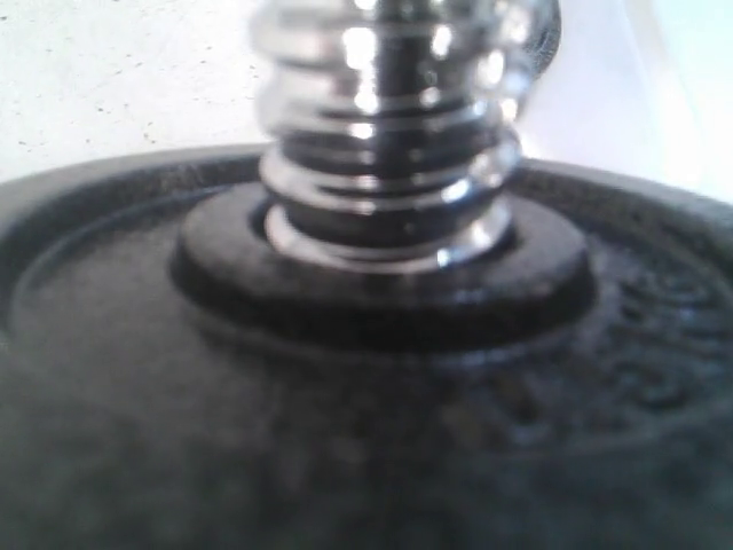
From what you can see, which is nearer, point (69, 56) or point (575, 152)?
point (69, 56)

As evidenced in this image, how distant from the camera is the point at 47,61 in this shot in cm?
21.1

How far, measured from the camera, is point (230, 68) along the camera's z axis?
0.781ft

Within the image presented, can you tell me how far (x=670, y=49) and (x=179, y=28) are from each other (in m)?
0.322

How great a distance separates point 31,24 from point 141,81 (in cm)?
4.1

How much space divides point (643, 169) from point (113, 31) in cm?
29.3

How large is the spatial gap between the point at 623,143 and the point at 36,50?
30.4cm

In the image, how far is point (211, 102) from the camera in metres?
0.233

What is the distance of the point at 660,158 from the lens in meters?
0.351

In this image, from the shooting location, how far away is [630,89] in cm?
35.4

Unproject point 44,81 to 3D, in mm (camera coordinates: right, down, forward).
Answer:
(-117, -61, 209)

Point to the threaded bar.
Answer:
(389,150)

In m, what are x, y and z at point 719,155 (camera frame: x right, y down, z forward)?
(0.237, -0.063, 0.380)

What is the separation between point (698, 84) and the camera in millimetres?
389

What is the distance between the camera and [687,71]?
388mm

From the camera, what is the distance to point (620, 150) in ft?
1.103

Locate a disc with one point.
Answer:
(345, 434)

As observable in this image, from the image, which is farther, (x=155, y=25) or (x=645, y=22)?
(x=645, y=22)

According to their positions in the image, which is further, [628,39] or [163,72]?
[628,39]
